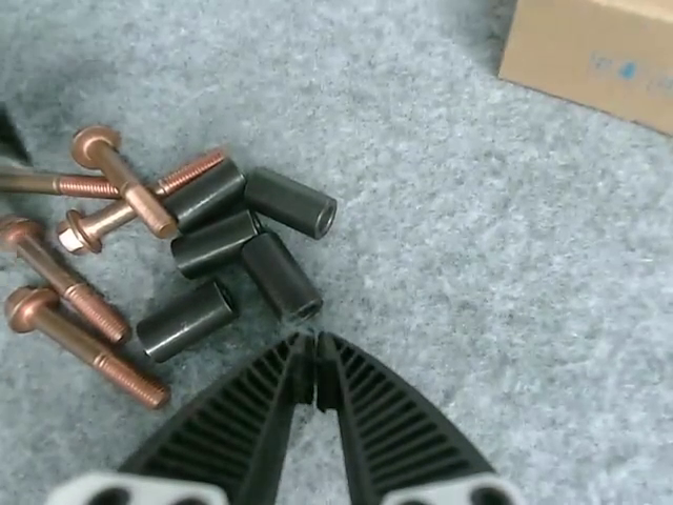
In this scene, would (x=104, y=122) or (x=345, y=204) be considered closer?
(x=345, y=204)

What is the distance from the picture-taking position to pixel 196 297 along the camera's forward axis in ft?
0.580

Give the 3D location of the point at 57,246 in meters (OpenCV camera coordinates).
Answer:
(-0.124, -0.003, 0.203)

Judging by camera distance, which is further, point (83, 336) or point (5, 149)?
point (83, 336)

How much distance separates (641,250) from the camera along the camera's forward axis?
0.177 meters

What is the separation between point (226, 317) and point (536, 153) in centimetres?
13.9

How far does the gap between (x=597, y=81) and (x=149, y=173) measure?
0.188 metres

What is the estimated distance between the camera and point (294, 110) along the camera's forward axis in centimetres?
21.3

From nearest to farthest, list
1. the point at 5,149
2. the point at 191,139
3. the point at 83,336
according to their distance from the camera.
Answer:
the point at 5,149 < the point at 83,336 < the point at 191,139

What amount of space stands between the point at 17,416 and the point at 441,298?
0.552 feet

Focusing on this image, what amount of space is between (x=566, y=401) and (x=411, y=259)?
73 mm

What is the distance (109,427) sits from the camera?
0.578 ft

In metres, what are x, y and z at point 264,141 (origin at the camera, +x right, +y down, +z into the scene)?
(-0.037, -0.049, 0.209)

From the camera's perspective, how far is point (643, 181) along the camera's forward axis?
186 millimetres

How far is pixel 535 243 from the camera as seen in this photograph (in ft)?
0.596

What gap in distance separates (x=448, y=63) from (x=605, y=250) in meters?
0.104

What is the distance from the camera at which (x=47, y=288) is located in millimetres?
190

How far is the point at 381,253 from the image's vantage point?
0.612ft

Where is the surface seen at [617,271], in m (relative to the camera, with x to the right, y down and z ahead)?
(0.099, 0.007, 0.175)

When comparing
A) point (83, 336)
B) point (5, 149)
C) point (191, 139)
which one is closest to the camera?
point (5, 149)

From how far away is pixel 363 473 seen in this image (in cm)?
8.2

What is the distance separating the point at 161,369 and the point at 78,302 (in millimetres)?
42
